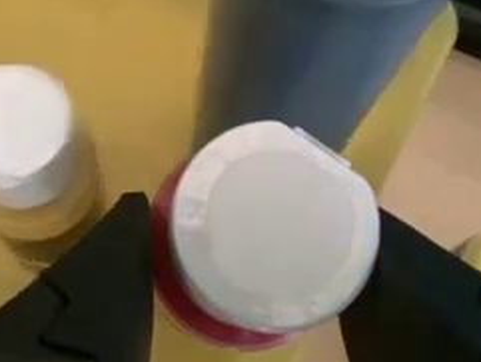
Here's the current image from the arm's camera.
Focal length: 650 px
The white cap at (274, 235) less wide than 40 millimeters?
A: Yes
B: No
A
I want to know how far the white cap at (274, 235) is from the camera.
A: 326 millimeters
B: 82 millimeters
C: 650 millimeters
D: 164 millimeters
B
